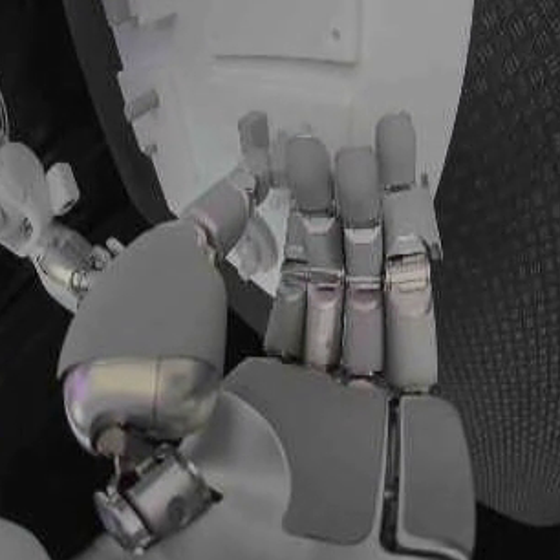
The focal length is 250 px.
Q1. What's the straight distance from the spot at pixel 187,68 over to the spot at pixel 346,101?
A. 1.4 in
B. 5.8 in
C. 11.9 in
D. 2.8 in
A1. B

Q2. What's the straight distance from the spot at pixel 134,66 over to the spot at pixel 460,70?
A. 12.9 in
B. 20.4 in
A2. A

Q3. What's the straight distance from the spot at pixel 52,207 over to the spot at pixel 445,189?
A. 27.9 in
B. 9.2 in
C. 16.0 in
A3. C

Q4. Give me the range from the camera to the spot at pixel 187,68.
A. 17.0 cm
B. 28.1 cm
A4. A

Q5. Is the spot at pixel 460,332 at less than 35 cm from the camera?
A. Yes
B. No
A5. A

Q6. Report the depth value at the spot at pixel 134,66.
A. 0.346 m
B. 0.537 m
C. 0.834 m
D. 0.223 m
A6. D

